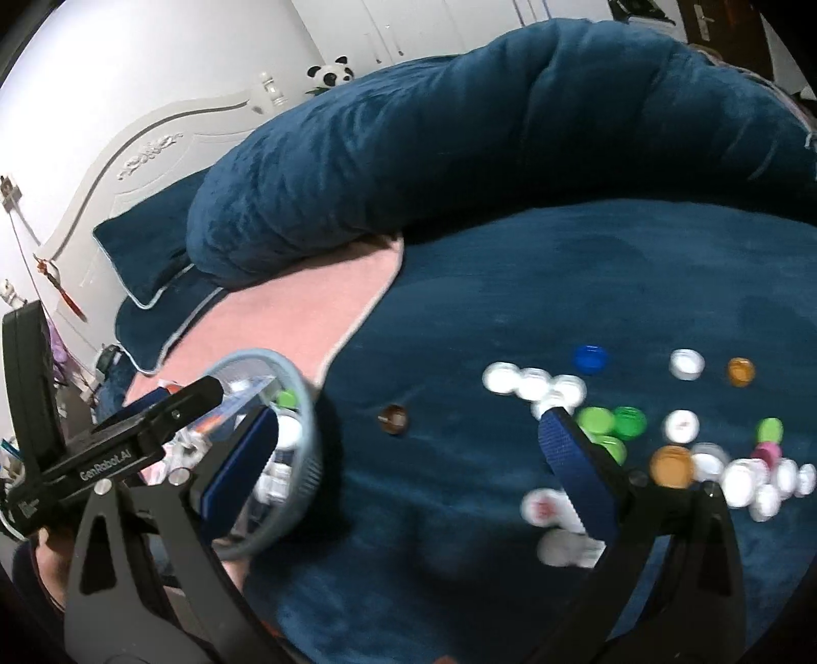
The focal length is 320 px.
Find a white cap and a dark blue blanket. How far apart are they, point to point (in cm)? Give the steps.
White cap: at (500, 379), depth ~ 28.3 cm
Dark blue blanket: at (412, 559), depth ~ 21.3 cm
Offset in the image plane ~ 16.7 cm
Depth offset = 28.3 - 21.3 = 7.0 cm
Distance = sqrt(offset in the image plane**2 + depth offset**2) = sqrt(16.7**2 + 7.0**2) = 18.1 cm
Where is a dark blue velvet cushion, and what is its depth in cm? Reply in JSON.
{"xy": [143, 240], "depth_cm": 67.5}
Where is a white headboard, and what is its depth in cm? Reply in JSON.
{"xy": [179, 139], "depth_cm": 83.4}
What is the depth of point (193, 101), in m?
0.83
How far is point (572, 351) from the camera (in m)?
0.29
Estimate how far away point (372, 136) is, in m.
0.41
